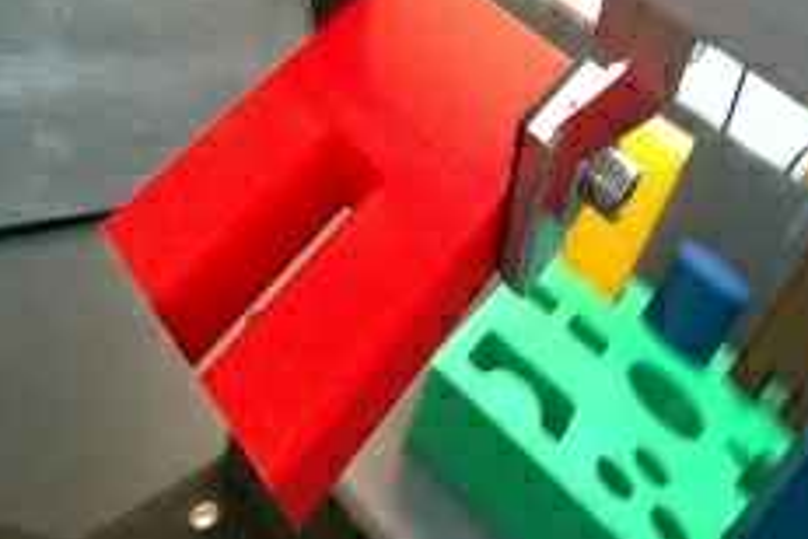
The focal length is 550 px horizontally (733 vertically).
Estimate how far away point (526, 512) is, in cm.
29.0
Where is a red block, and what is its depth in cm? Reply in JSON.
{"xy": [404, 110], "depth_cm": 13.3}
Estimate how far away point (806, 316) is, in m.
0.36
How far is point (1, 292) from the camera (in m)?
0.30
